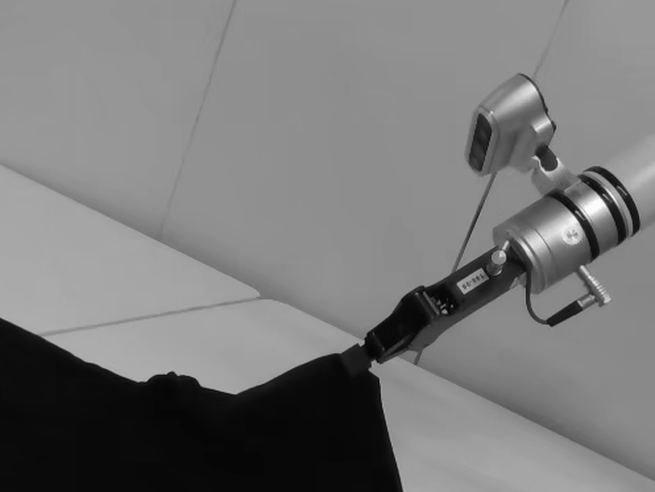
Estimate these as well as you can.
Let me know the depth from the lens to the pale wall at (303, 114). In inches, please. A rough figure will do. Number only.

35

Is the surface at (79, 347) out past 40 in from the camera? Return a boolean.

false

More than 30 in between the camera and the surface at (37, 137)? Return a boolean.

true

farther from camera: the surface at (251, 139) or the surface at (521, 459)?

surface at (251, 139)

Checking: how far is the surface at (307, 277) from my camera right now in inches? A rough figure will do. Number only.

36

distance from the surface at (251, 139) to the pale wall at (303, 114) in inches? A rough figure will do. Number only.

3

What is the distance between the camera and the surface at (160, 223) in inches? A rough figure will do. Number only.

38

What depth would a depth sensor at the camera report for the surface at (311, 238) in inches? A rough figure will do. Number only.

35

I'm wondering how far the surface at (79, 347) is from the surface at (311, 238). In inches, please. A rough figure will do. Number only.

14

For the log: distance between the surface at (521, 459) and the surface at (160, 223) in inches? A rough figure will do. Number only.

20

